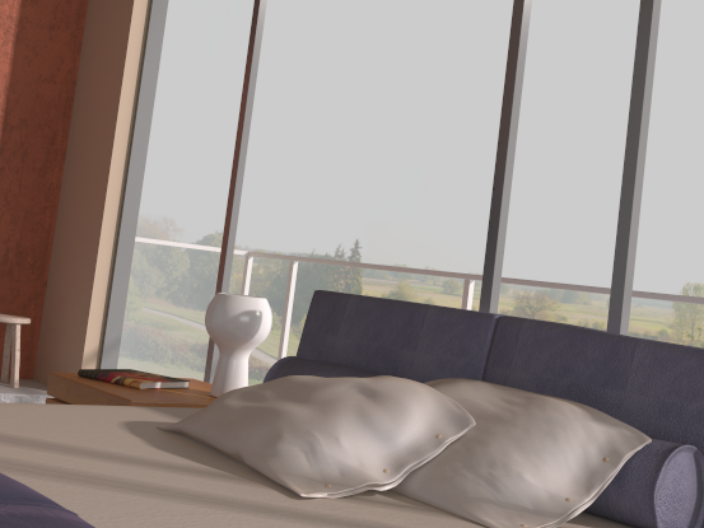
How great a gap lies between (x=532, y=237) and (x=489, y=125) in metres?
2.41

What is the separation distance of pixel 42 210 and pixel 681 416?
14.4 ft

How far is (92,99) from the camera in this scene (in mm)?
5963

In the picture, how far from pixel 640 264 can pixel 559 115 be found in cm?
338

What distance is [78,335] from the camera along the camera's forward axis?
18.9ft

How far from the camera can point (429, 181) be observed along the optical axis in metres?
22.5

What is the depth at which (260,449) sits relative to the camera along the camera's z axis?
246 centimetres

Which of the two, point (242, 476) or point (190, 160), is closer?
point (242, 476)

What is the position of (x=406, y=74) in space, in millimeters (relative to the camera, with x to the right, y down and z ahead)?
(1108, -3835, 22603)

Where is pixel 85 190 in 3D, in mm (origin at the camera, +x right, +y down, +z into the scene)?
(-1376, -385, 5888)

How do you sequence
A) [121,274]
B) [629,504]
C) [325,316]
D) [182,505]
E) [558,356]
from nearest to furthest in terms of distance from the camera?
1. [182,505]
2. [629,504]
3. [558,356]
4. [325,316]
5. [121,274]

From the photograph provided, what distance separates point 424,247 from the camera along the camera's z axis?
22.5 meters

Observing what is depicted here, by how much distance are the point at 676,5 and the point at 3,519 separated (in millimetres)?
22562

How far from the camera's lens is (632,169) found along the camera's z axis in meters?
3.22

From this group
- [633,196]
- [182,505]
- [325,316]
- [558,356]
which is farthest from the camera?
[325,316]

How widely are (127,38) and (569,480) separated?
4.07 m

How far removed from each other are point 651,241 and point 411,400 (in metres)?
20.7

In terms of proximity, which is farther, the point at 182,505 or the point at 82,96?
the point at 82,96

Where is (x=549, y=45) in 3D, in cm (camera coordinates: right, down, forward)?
(400, -443, 2249)

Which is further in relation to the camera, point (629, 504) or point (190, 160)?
point (190, 160)

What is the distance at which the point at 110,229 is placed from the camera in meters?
5.71

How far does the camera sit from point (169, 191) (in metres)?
22.8

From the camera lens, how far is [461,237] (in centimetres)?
2250
